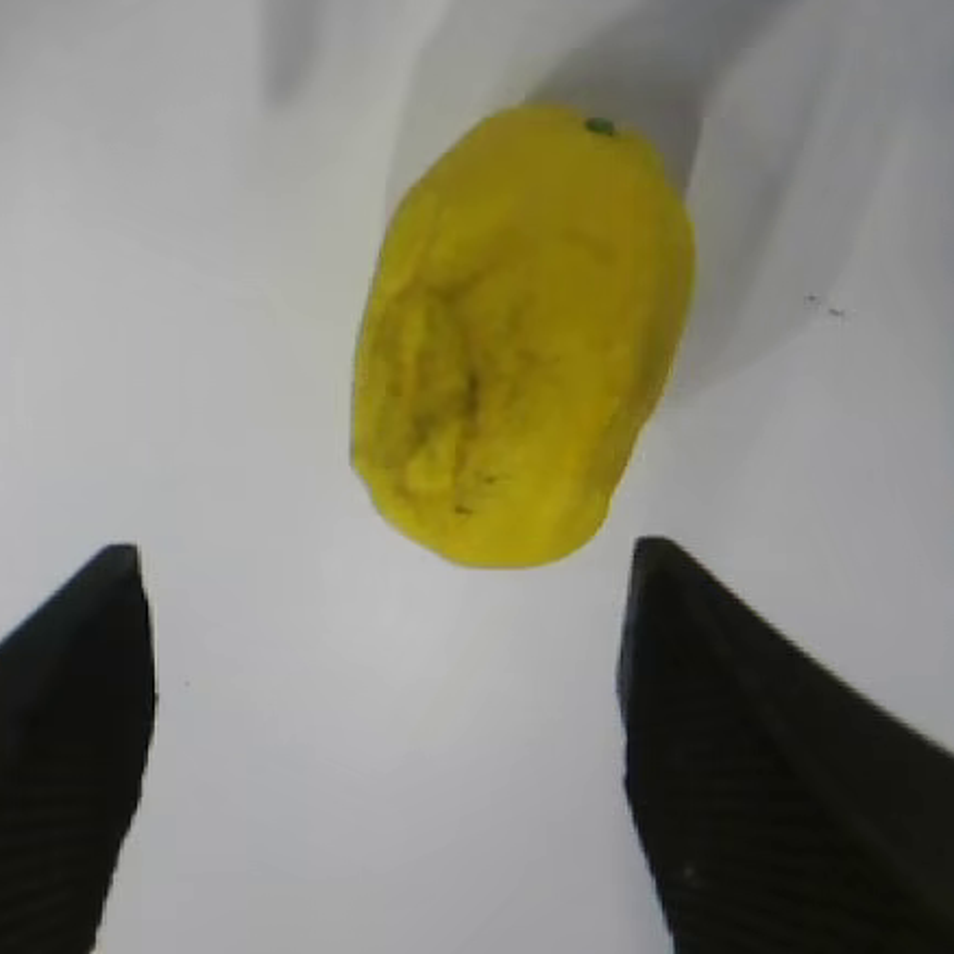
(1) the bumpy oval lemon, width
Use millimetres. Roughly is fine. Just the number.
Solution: 46
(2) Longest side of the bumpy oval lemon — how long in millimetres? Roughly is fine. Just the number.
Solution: 67
